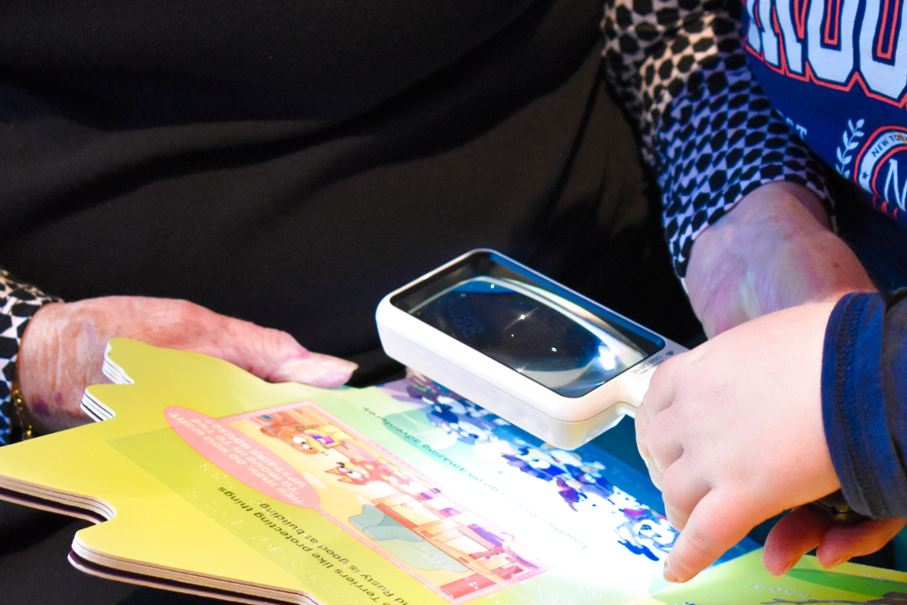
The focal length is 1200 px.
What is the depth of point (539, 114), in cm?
63.0
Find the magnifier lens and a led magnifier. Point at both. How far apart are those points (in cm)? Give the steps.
Magnifier lens: at (532, 333), depth: about 51.3 cm
Led magnifier: at (522, 345), depth: about 50.3 cm
Offset across the image: about 0.6 cm
Depth offset = 51.3 - 50.3 = 1.0 cm
Straight-line distance = sqrt(offset across the image^2 + depth offset^2) = sqrt(0.6^2 + 1.0^2) = 1.2 cm
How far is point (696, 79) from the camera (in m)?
0.637
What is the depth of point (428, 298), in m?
0.526
